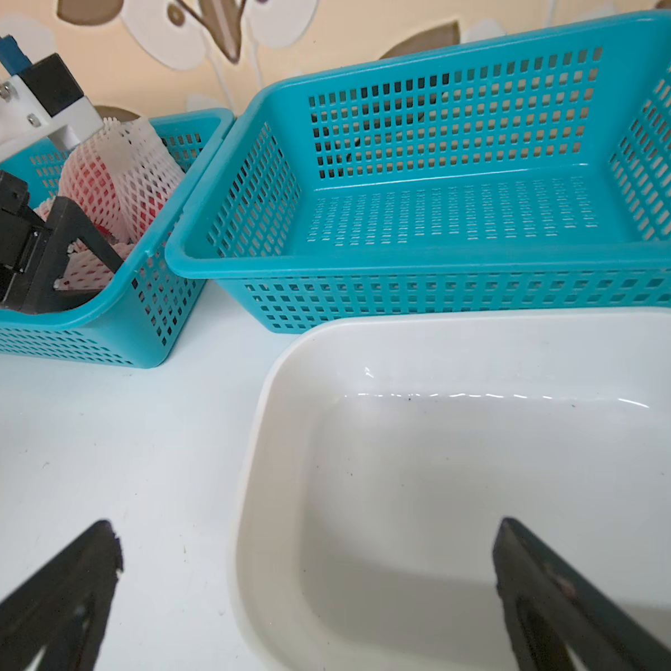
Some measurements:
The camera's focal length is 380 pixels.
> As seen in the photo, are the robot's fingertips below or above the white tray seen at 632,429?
below
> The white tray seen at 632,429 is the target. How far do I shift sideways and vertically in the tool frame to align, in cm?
right 18.8 cm, down 5.5 cm
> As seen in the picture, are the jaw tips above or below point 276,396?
below
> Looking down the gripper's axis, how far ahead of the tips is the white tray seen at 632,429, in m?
0.106 m
